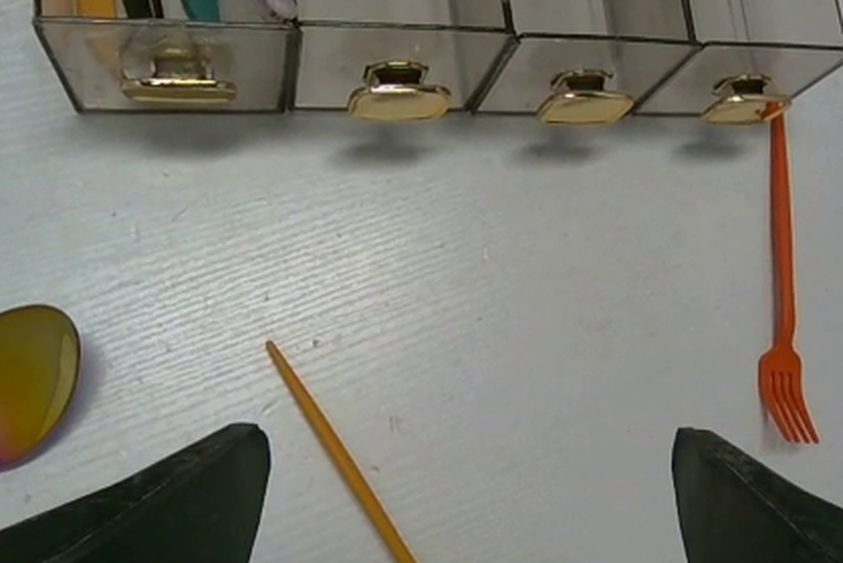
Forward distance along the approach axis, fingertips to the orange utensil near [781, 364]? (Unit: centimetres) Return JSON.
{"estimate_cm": 15.5}

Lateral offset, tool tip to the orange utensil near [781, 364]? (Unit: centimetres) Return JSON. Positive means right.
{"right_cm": 14.0}

